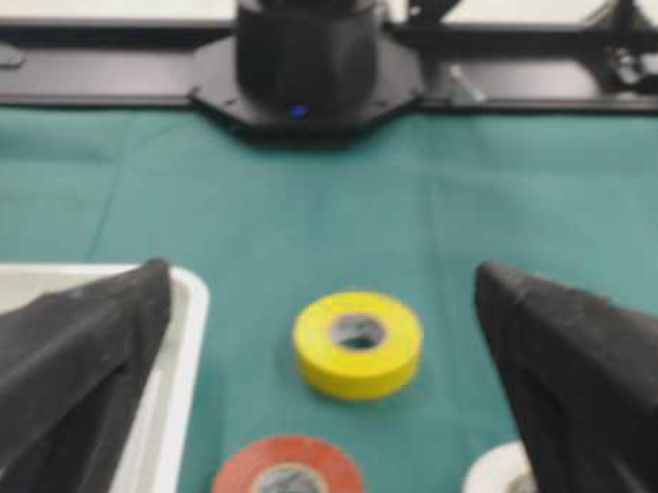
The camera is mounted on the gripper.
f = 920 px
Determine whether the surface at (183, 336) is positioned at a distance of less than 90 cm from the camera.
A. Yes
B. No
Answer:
A
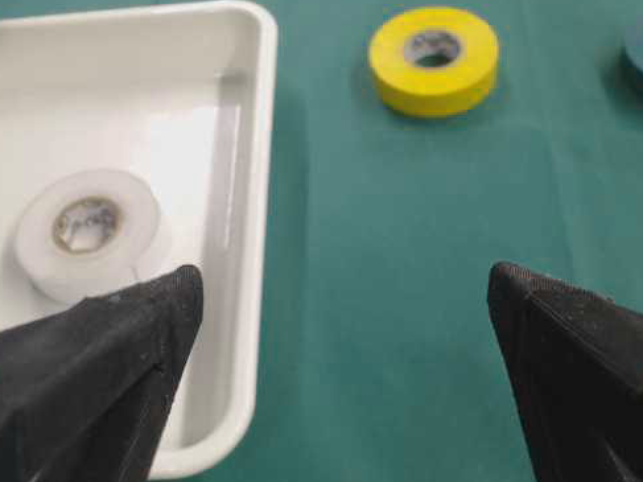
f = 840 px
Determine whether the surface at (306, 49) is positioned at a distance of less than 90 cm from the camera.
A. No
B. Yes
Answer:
B
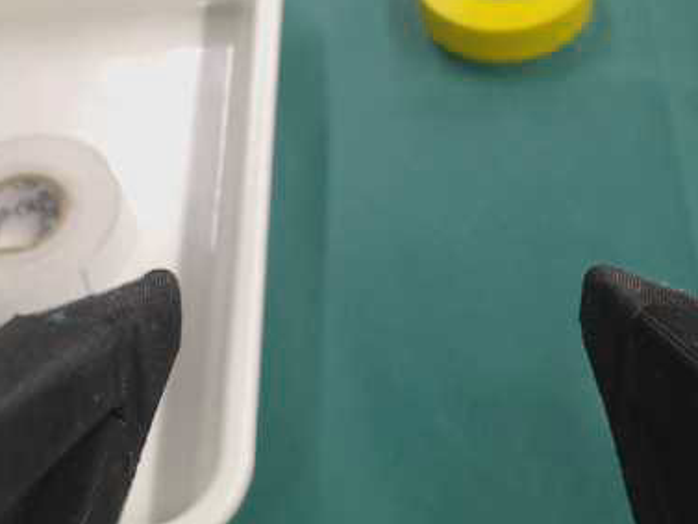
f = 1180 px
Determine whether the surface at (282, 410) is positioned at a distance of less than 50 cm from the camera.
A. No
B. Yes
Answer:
B
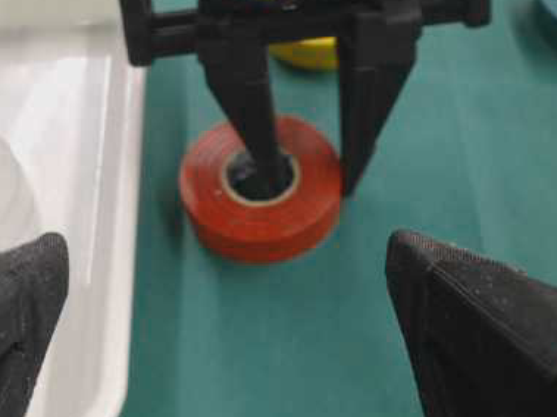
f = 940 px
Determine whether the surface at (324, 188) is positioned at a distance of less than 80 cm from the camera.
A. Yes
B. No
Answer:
A
